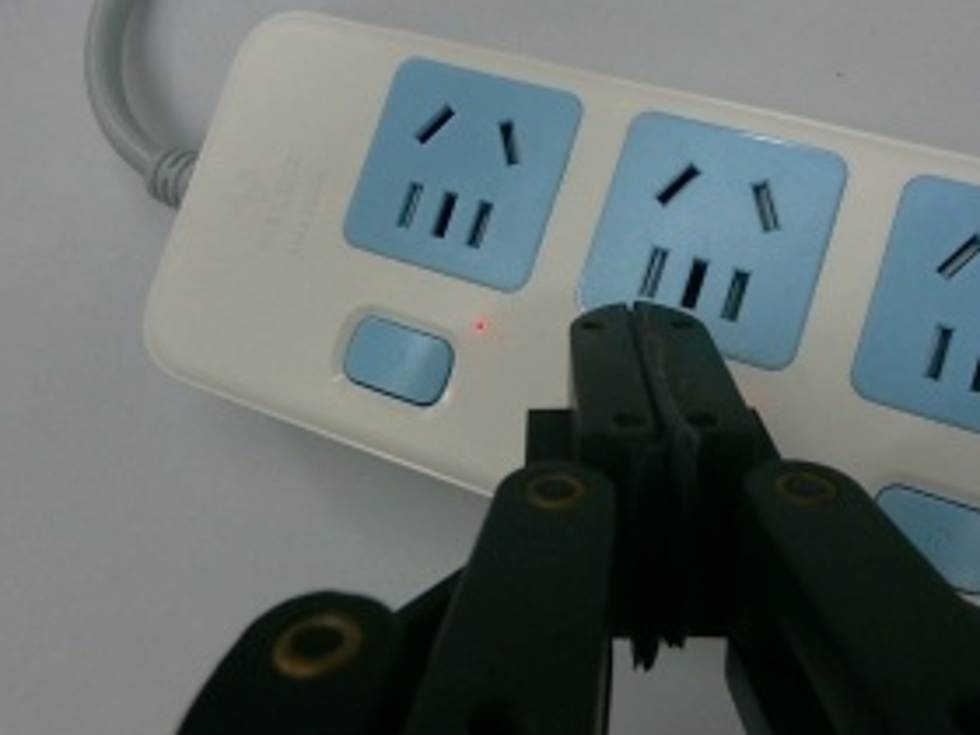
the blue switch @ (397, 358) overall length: 1.7 cm
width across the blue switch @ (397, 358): 1.1 cm
